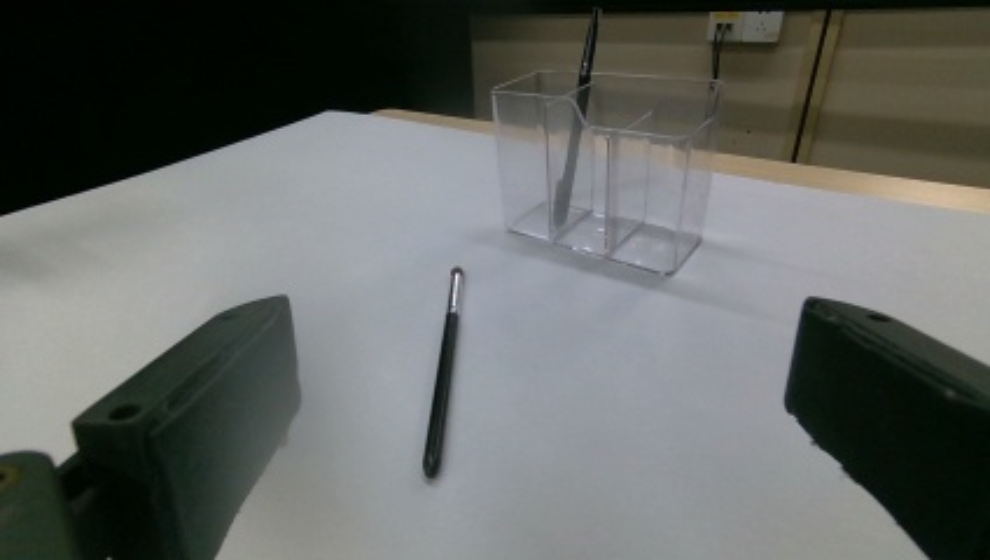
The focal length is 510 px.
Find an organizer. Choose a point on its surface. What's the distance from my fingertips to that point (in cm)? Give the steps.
Where the fingertips would meet: pixel (534, 308), depth ≈ 11.2 cm
Organizer: pixel (605, 166), depth ≈ 29.1 cm
Ahead = object depth − fingertip depth = 29.1 − 11.2 = 17.9 cm
Right of the fingertips ≈ 5.5 cm
Down from the fingertips ≈ -7.1 cm
Distance = √(ahead² + right² + down²) = √(17.9² + 5.5² + (-7.1)²) = 20.0 cm
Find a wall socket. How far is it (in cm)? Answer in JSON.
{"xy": [757, 26], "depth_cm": 126.7}
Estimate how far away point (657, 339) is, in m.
0.259
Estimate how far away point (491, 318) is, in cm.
28.7
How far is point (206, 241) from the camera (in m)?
0.405
